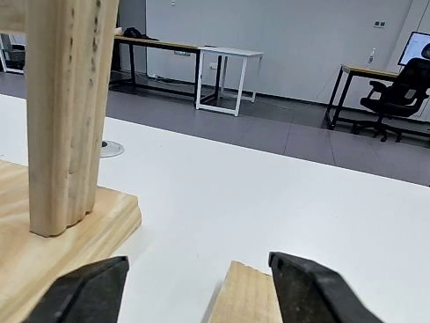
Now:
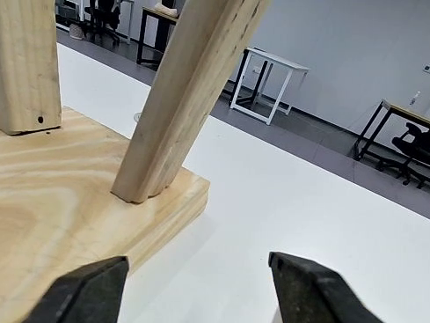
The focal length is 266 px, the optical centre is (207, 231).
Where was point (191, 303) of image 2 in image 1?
[129, 316]
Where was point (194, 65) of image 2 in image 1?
[52, 105]
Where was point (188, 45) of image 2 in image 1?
[39, 90]
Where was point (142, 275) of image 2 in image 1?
hidden
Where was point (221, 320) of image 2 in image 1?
out of view
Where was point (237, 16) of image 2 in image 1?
[74, 54]
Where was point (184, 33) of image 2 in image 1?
[32, 81]
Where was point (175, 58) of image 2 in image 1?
[33, 103]
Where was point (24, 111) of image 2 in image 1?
out of view
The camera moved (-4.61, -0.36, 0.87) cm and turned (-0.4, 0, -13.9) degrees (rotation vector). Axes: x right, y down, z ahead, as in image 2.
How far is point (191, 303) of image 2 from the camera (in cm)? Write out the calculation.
In image 1: (129, 316)
Lens distortion: small
Without the rotation = (129, 316) rotated by (0.4, 0, 13.9) degrees = (111, 293)
Parallax in x = 111 - 191 = -80 px
Pixels from centre = 111 - 207 = -96 px
Depth = (focal length * move right - pixels from centre * move ahead) / parallax = (266 * (-4.61) - (-96) * 0.87) / (-80) = (-1226.26 - (-83.52)) / (-80) = -1142.74 / (-80) = 14.3 cm
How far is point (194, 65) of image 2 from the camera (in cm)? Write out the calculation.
In image 1: (52, 105)
Lens distortion: small
Without the rotation = (52, 105) rotated by (0.4, 0, 13.9) degrees = (87, 69)
Parallax in x = 87 - 194 = -107 px
Pixels from centre = 87 - 207 = -120 px
Depth = (focal length * move right - pixels from centre * move ahead) / parallax = (266 * (-4.61) - (-120) * 0.87) / (-107) = (-1226.26 - (-104.4)) / (-107) = -1121.86 / (-107) = 10.5 cm
